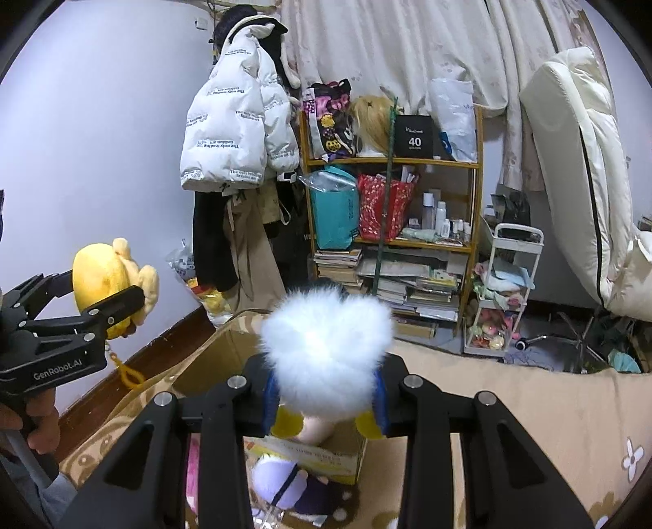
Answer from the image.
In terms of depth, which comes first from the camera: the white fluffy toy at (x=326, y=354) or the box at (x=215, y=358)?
white fluffy toy
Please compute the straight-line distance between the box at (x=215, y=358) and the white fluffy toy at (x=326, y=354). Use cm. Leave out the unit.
32.6
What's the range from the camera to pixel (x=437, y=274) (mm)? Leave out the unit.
995
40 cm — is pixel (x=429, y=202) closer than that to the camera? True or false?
false
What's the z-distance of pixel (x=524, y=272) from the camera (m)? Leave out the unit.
0.779
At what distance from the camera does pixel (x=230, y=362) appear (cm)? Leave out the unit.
37.6
